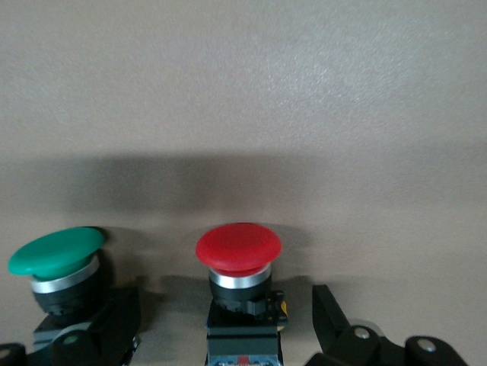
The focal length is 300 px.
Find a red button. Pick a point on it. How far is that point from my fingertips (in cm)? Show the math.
Where the fingertips would meet: pixel (225, 291), depth ≈ 16.4 cm
Red button: pixel (237, 249), depth ≈ 13.1 cm
Ahead = object depth − fingertip depth = 13.1 − 16.4 = -3.3 cm
Right of the fingertips ≈ 0.8 cm
Down from the fingertips ≈ -3.1 cm
Total distance = √(ahead² + right² + down²) = √((-3.3)² + 0.8² + (-3.1)²) = 4.6 cm
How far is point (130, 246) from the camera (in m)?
0.16
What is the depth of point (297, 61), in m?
0.14
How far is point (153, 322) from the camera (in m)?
0.17
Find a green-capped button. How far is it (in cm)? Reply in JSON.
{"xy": [55, 255], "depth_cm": 13.3}
